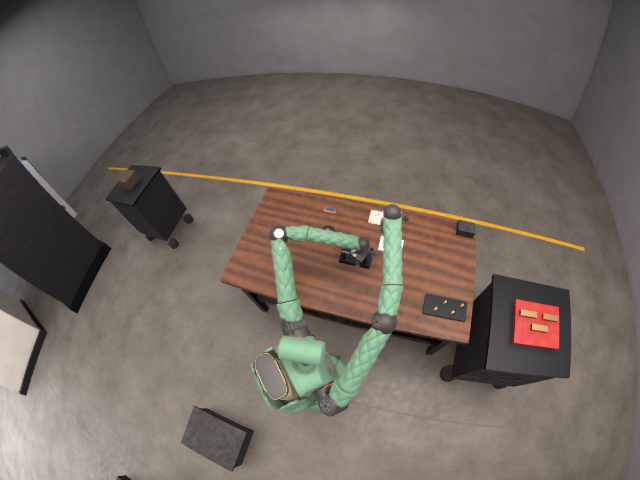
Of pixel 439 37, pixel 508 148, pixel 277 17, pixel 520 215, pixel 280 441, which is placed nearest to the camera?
pixel 280 441

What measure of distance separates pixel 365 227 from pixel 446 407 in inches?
69.15

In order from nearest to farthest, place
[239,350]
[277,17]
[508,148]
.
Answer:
[239,350], [508,148], [277,17]

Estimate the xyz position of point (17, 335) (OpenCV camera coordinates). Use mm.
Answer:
(-4549, 1436, 2257)

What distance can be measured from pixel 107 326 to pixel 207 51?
21.103 feet

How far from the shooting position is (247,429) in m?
2.048

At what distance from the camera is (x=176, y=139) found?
4.765 metres

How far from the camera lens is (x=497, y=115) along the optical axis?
4.080 m

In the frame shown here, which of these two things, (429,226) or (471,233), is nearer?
(471,233)

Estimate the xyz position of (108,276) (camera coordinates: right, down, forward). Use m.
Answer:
(-3.035, 0.524, 3.215)

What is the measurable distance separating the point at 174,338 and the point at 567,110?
7.862 metres

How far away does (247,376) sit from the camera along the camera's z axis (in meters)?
2.384

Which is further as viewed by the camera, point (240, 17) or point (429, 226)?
point (240, 17)

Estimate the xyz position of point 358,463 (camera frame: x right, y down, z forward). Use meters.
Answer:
(0.328, 1.902, 1.848)

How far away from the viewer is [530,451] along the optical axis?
5.114 ft

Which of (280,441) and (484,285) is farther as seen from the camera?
(484,285)

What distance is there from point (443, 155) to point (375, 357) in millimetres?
3345

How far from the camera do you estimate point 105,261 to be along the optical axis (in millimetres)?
3371

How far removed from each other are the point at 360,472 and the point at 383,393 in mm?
762

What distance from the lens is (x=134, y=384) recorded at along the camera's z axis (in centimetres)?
237.9

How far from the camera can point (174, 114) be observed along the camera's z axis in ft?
17.827

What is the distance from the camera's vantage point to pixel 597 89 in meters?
2.810

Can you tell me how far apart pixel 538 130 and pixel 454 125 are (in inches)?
72.40
